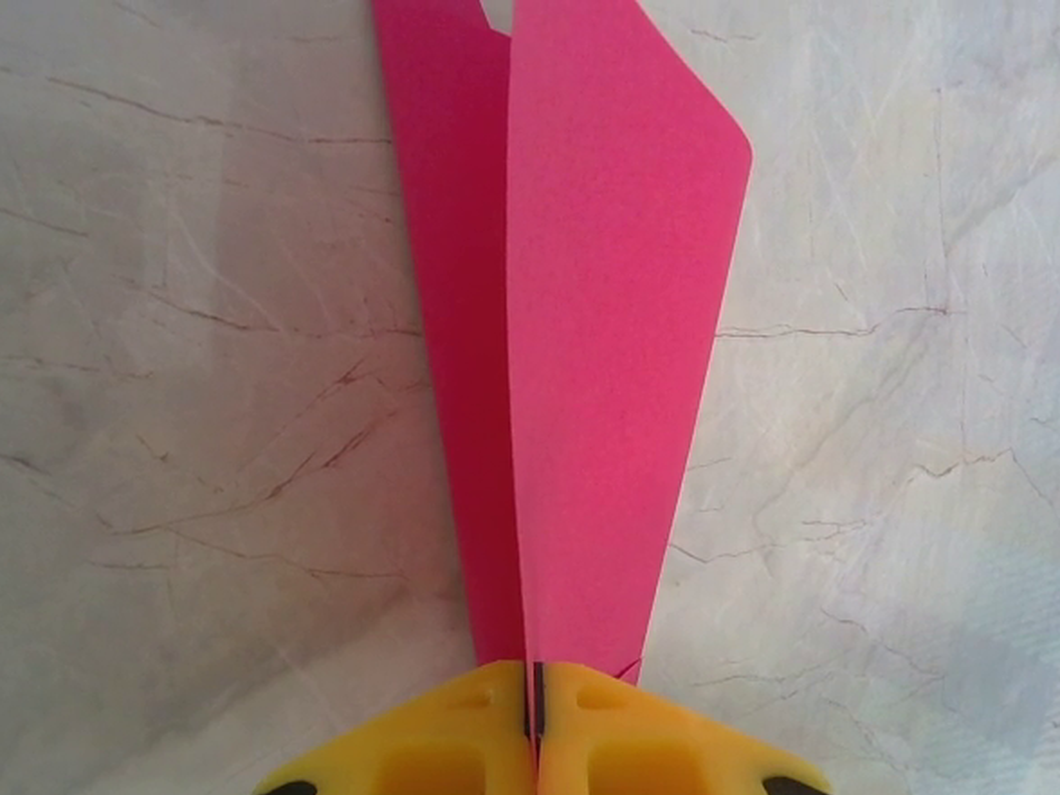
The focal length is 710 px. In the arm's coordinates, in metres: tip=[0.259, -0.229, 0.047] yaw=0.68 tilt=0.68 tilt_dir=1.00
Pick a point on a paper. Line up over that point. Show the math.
Paper: at (574, 170)
Spot straight below the gripper: (420, 611)
Error right in the image ≈ 0.030 m
Error up in the image ≈ 0.071 m
Image right, in the arm's axes = (cos(yaw), sin(yaw)) = (cos(0.68), sin(0.68)) = (0.778, 0.629)
Image up, in the arm's axes = (-sin(yaw), cos(yaw)) = (-0.629, 0.778)
Move = error right × image right + error up × image up = 0.030 × (0.778, 0.629) + 0.071 × (-0.629, 0.778) = (-0.021, 0.074) m
New position = tip + move = (0.259, -0.229) + (-0.021, 0.074) = (0.238, -0.155) m
Distance to move = √((-0.021)² + 0.074²) = 0.077 m
Lined up before the move (within 0.02 m)? 0.077 ≥ 0.02, so no
